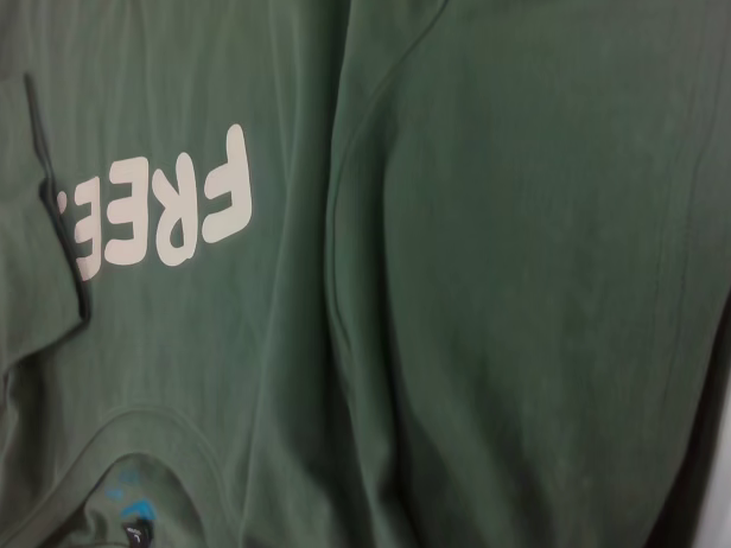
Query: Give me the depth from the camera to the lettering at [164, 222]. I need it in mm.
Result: ~340mm
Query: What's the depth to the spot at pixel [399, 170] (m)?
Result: ~0.238m
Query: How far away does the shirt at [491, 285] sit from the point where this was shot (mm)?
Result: ~217mm
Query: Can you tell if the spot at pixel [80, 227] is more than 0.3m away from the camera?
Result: yes
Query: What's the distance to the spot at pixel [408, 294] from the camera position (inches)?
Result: ~9.2in
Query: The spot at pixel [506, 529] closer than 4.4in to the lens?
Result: no
